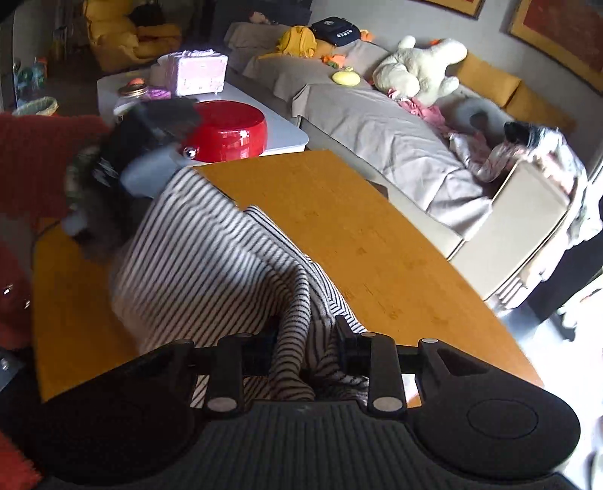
Input: Find the distance between the surface at (380, 202) and the camera. Use centimeters. Digits only.
Output: 46.2
Input: which one closer to camera, the surface at (229, 431) or the surface at (100, 88)?
Output: surface at (229, 431)
Input: Range to the surface at (360, 41)? Use centimeters. Digits only.
Output: 161.0
Input: The surface at (380, 108) from the surface at (229, 431), distance? Use centimeters. Digits only.
Output: 138.6
